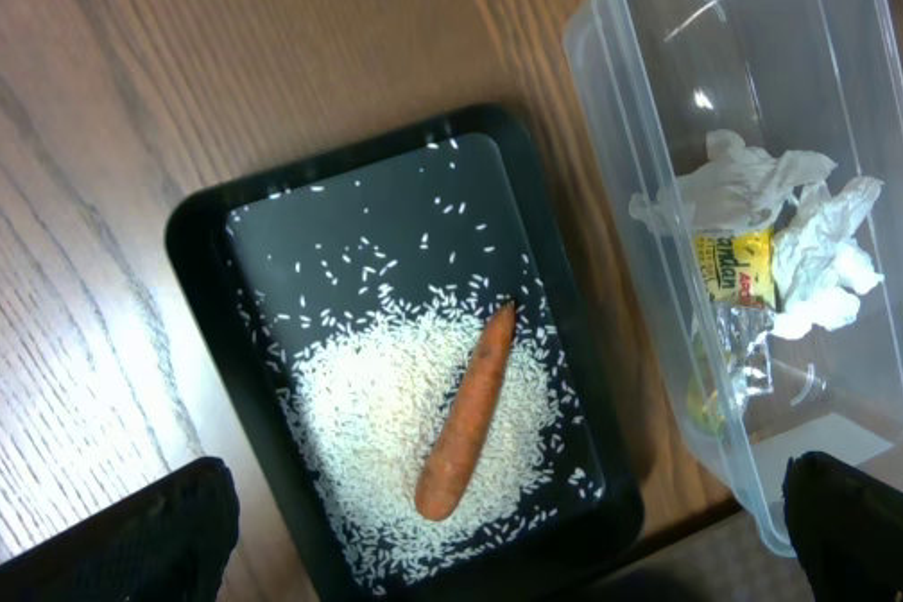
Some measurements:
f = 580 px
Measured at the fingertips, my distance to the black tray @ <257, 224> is 0.268 meters.
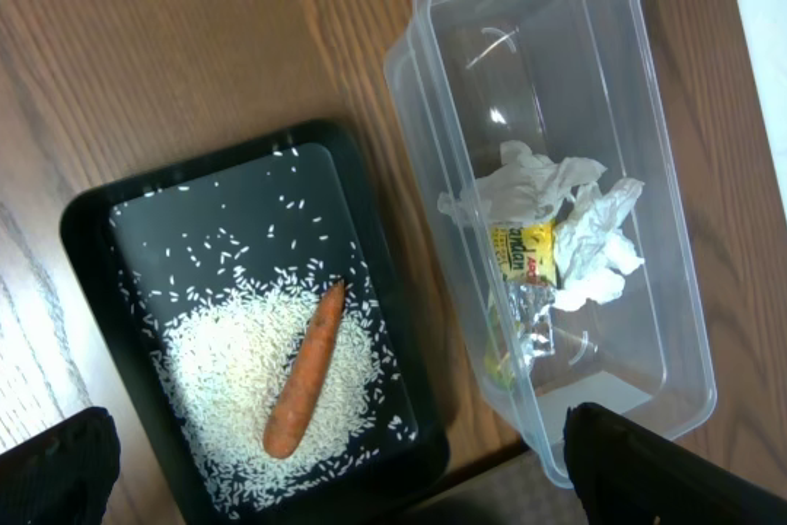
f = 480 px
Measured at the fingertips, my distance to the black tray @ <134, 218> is 0.268 meters.
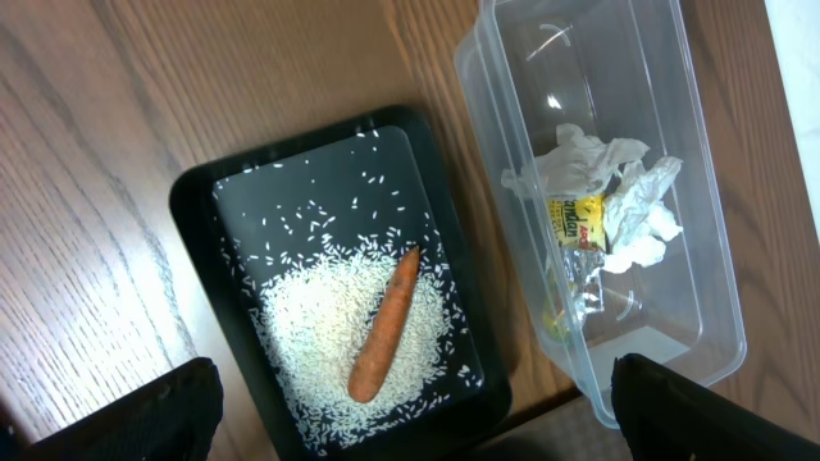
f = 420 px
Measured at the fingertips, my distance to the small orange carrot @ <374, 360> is 0.242 meters.
